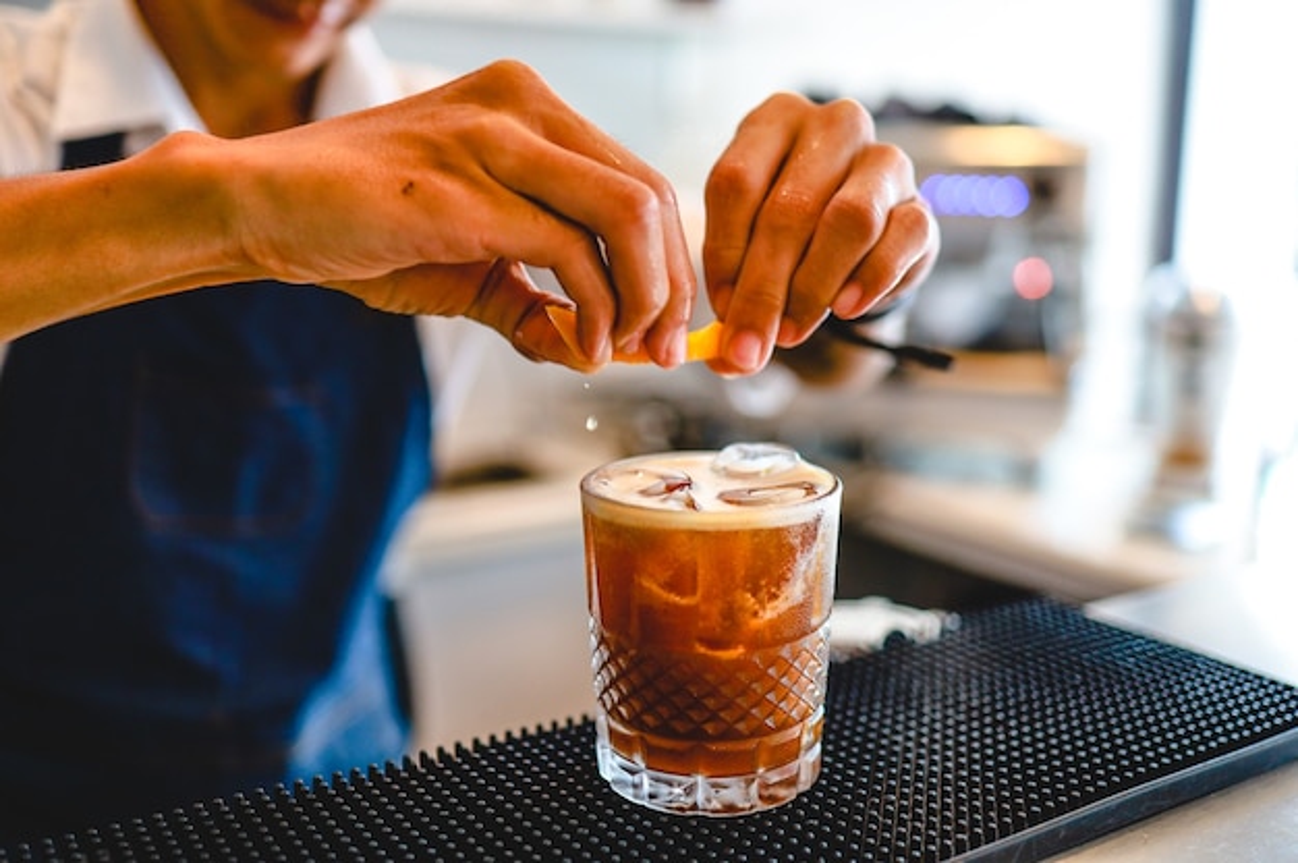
[request] From the camera, how far is the citrus peel at [693, 339]? Tell me briefly.
[reply] Somewhere near 0.573 metres.
[request] Depth reading at the ice cube at [770, 494]? Tell me briefly.
[reply] Close to 0.528 metres.
[request] Please compute the straight-line distance between the citrus peel at [693, 339] and point [94, 241]. Tell me briefly.
[reply] 0.188 metres or so.
[request] For this image, determine the depth of point [94, 241]. Tell me briefly.
[reply] Around 0.505 metres.
[request] Tell me: point [703, 704] or point [23, 656], which is nearer the camera? Tell me briefly.
[reply] Point [703, 704] is nearer.
